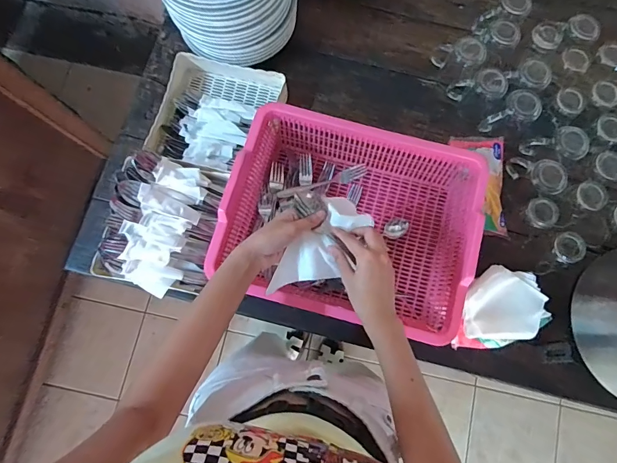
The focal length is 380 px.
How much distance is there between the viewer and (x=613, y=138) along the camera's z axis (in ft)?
2.015

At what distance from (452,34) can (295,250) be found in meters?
0.588

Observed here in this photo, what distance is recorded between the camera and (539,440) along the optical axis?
3.981 ft

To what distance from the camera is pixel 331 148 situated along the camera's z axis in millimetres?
683

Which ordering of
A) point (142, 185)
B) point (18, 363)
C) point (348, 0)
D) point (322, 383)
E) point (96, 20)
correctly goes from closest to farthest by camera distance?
point (322, 383)
point (142, 185)
point (348, 0)
point (18, 363)
point (96, 20)

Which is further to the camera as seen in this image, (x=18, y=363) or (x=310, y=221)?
(x=18, y=363)

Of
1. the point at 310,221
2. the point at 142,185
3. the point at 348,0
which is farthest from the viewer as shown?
the point at 348,0

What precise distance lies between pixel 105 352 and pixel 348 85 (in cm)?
119.7

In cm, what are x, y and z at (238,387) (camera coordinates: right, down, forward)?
(-8.8, 19.8, 48.4)

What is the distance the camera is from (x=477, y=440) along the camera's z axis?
3.959 ft

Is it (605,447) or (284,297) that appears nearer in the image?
(284,297)

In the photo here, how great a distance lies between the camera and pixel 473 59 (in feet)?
2.234

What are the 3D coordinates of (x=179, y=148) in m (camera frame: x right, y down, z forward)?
(-0.237, -0.155, 0.716)

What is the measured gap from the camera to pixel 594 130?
61.9 cm

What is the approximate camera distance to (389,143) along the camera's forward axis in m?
0.682

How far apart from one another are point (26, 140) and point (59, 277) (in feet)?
1.332

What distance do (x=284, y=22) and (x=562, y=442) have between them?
1.509 meters

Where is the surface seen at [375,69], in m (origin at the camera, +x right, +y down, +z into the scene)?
(0.139, -0.329, 0.753)

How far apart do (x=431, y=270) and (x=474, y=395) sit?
82.9cm

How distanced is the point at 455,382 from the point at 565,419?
0.401 metres

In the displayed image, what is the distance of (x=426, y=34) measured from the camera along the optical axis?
0.761 metres

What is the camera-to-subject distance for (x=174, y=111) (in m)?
0.724

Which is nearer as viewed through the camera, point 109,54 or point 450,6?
point 450,6
